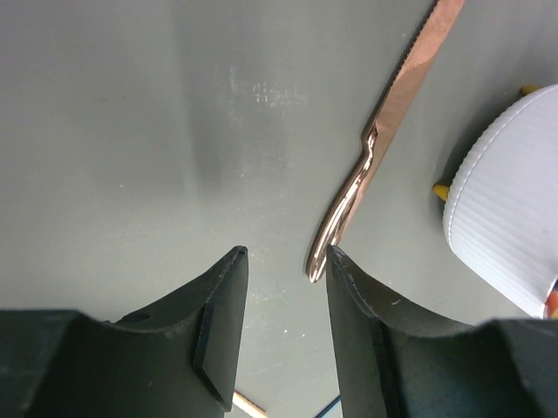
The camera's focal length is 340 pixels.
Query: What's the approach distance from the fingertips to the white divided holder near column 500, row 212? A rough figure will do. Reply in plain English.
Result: 45 mm.
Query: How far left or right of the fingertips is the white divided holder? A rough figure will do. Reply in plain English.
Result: That's 125 mm to the right.
